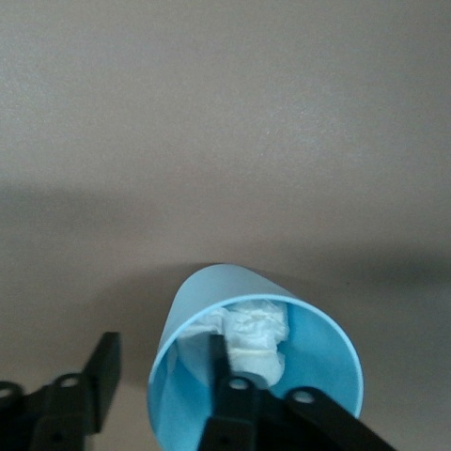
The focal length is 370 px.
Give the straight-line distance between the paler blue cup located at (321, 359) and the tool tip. ~2.8 in
